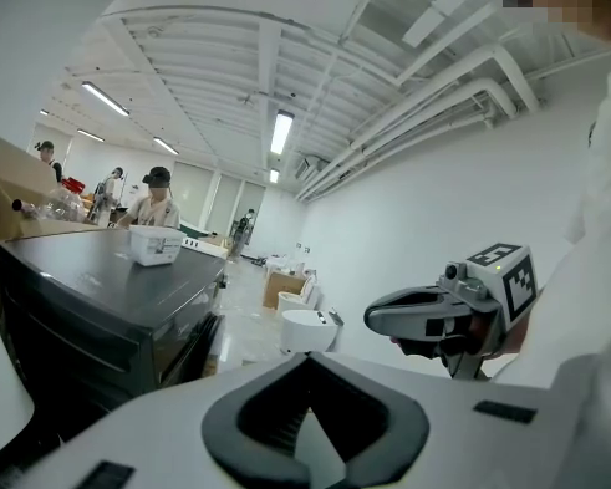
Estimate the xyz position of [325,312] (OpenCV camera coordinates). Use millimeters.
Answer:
(253, 862, 2260)

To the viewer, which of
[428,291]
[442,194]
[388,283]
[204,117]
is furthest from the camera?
[204,117]

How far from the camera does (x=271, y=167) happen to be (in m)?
4.335

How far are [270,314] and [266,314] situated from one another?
0.062 m

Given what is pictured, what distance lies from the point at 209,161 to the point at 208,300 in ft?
16.763

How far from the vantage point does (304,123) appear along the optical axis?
231.0 cm

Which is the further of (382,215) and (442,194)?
(382,215)

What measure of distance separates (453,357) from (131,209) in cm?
200.3

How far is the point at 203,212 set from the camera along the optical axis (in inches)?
180.83

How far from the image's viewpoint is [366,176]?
2.619 meters

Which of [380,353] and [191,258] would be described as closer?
[191,258]

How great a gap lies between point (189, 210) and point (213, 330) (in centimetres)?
506.4

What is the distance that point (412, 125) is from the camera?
1.316 metres

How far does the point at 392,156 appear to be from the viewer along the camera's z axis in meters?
2.078

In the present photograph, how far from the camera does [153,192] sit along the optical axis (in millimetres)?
1224

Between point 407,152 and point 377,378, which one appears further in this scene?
point 407,152

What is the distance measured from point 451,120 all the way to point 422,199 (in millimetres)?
704

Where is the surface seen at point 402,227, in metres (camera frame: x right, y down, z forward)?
(0.888, -0.167, 1.612)

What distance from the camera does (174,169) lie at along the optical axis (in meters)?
4.407

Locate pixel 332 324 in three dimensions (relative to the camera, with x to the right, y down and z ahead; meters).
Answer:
(0.314, 0.906, 2.011)

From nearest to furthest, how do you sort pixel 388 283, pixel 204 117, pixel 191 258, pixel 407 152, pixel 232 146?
pixel 191 258 < pixel 388 283 < pixel 407 152 < pixel 204 117 < pixel 232 146

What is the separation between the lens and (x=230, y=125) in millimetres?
2938

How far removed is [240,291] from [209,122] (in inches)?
127.77
